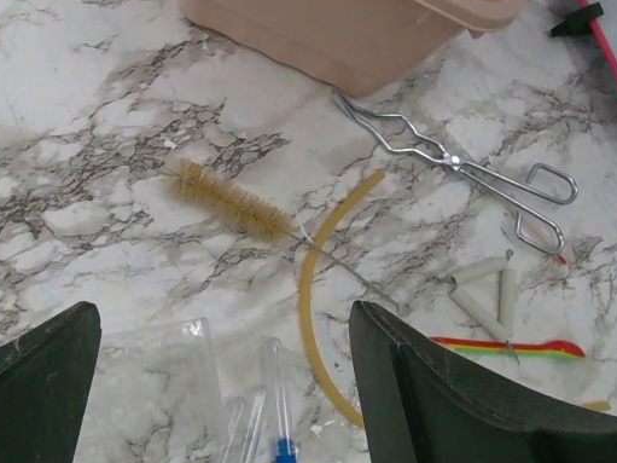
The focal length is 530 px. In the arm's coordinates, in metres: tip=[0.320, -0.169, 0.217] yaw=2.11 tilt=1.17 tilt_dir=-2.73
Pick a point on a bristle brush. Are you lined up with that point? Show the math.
Bristle brush: pixel (249, 214)
Spot straight below the gripper: (148, 362)
Offset right in the picture: about 0.061 m
Offset up in the picture: about 0.098 m
Picture right, in the arm's axes = (cos(yaw), sin(yaw)) = (cos(2.11), sin(2.11)) = (-0.513, 0.858)
Picture up, in the arm's axes = (-sin(yaw), cos(yaw)) = (-0.858, -0.513)
Move = offset right * picture right + offset up * picture up = 0.061 * (-0.513, 0.858) + 0.098 * (-0.858, -0.513) = (-0.115, 0.002) m
Goal = tip + move = (0.320, -0.169) + (-0.115, 0.002) = (0.205, -0.167) m
Distance to move = sqrt((-0.115)^2 + 0.002^2) = 0.115 m
Lined up (within 0.02 m)? 0.115 >= 0.02, so no
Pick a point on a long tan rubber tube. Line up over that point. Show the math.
Long tan rubber tube: pixel (342, 404)
Spot straight below the gripper: (148, 362)
Offset right in the picture: about 0.135 m
Offset up in the picture: about -0.027 m
Picture right, in the arm's axes = (cos(yaw), sin(yaw)) = (cos(2.11), sin(2.11)) = (-0.513, 0.858)
Picture up, in the arm's axes = (-sin(yaw), cos(yaw)) = (-0.858, -0.513)
Move = offset right * picture right + offset up * picture up = 0.135 * (-0.513, 0.858) + (-0.027) * (-0.858, -0.513) = (-0.046, 0.130) m
Goal = tip + move = (0.320, -0.169) + (-0.046, 0.130) = (0.274, -0.039) m
Distance to move = sqrt((-0.046)^2 + 0.130^2) = 0.138 m
Lined up already (within 0.02 m)? 0.138 >= 0.02, so no
